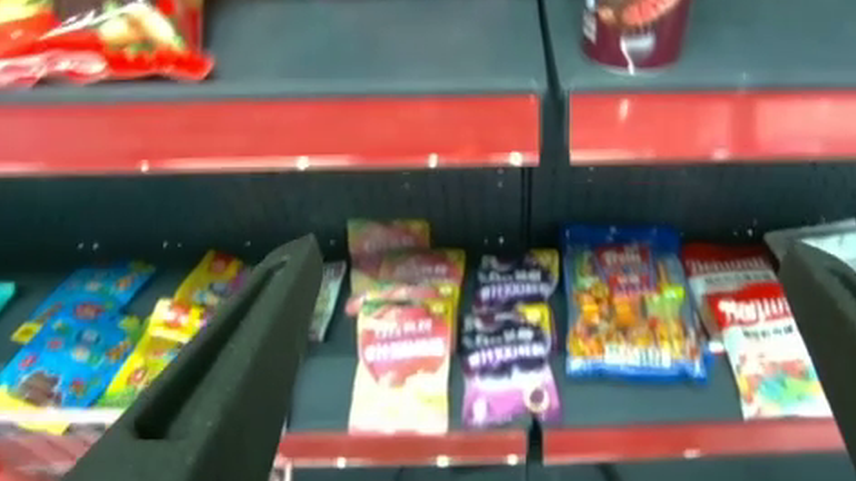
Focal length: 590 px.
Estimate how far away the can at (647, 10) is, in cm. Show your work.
Real size ~ 6.2 cm
Edge pixels: (583, 10), (688, 10)
Apparent size = 688 - 583 = 105 px
Distance = focal length * real size / apparent size = 590 * 6.2 / 105 = 34.8 cm
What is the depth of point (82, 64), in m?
0.359
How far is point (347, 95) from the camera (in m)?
0.349
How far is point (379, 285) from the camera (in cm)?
77.7
